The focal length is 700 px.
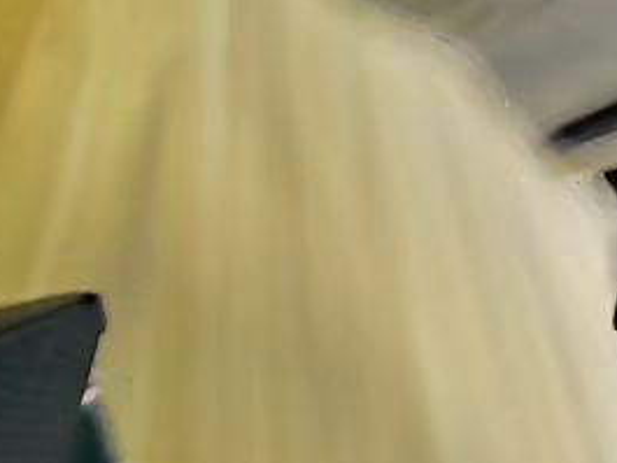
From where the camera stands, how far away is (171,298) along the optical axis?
230mm

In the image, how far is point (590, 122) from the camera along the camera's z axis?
0.671 feet

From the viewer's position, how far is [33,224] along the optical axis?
0.194 metres

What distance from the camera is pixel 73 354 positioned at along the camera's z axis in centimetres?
9.3

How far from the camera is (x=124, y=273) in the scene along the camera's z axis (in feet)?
0.709

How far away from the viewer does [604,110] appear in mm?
202

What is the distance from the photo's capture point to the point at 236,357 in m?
0.245

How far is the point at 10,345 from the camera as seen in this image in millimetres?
75

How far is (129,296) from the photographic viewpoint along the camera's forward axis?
0.213 metres
